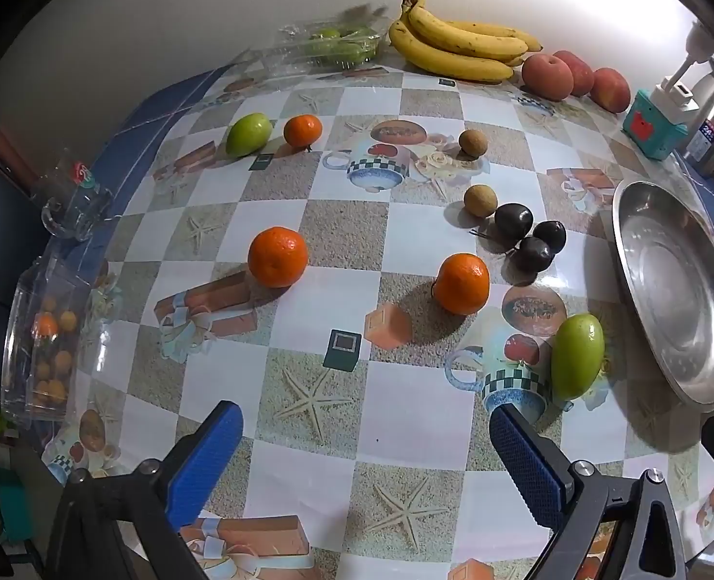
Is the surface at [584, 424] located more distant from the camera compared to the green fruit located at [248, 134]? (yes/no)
no
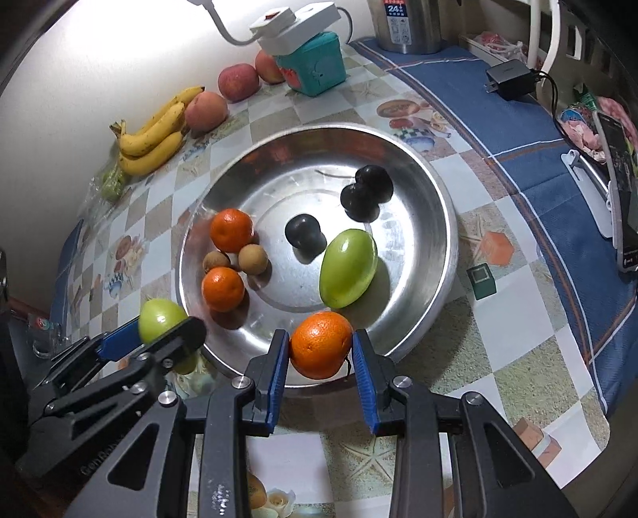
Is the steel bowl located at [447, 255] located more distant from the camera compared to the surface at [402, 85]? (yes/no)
no
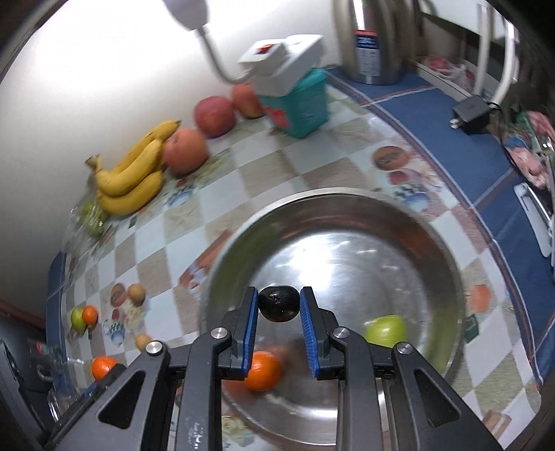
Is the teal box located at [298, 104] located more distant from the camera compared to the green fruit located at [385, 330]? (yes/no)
yes
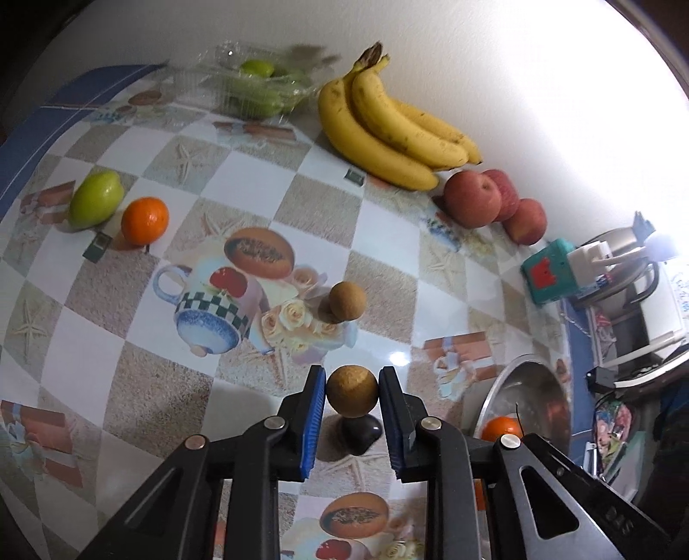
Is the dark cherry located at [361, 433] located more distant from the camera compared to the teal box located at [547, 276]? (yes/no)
no
